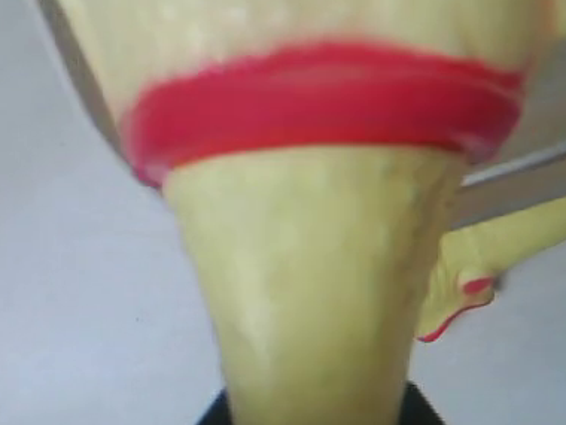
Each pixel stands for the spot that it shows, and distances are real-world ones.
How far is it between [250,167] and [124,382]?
0.820 ft

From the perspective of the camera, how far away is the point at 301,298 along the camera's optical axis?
0.08 meters

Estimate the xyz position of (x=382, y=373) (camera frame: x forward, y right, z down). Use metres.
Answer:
(0.087, 0.012, 0.019)

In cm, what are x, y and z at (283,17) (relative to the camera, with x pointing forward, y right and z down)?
(7.4, 0.0, -2.0)

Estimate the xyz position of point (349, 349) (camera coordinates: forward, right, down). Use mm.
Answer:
(84, 8, 16)

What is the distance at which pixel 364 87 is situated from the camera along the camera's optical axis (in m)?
0.07

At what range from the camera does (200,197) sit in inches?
3.34

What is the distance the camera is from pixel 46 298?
0.31 meters

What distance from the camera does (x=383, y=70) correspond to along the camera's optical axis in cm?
7.5

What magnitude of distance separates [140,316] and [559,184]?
0.20 metres

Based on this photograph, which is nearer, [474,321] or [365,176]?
[365,176]

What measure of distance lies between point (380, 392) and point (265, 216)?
0.03 m

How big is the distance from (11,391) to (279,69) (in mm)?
283

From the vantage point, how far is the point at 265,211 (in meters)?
0.08

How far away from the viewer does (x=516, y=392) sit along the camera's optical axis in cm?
28.8

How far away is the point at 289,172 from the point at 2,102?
0.26 metres

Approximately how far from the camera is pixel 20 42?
1.000 ft

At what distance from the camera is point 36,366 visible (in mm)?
315

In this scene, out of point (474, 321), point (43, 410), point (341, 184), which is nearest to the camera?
point (341, 184)

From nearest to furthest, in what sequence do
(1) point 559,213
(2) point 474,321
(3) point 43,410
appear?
(1) point 559,213, (2) point 474,321, (3) point 43,410

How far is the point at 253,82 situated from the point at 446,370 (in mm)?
238

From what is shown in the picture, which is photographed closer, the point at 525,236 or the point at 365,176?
the point at 365,176
